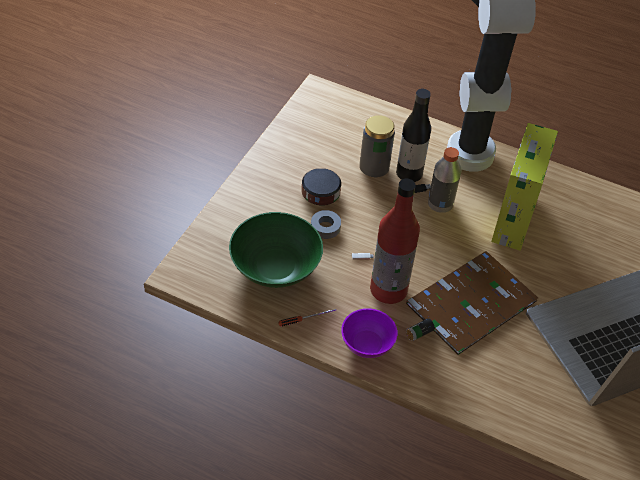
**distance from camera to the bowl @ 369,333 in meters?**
1.84

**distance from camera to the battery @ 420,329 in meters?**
1.83

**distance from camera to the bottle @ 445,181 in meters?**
1.99

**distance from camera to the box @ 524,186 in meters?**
1.87

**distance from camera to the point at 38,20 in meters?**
3.52

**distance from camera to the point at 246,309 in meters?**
1.87

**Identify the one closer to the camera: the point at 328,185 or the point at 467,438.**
point at 328,185

